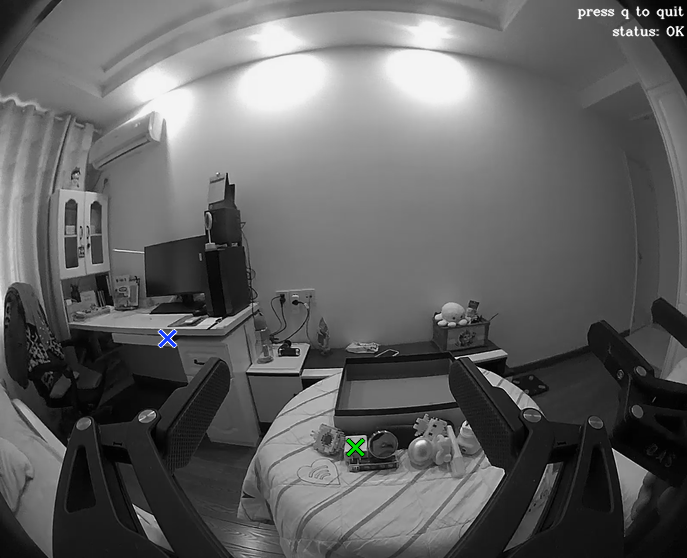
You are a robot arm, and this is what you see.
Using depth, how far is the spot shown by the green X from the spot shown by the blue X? 46 inches
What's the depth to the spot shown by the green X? 15 inches
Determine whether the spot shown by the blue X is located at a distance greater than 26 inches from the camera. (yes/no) yes
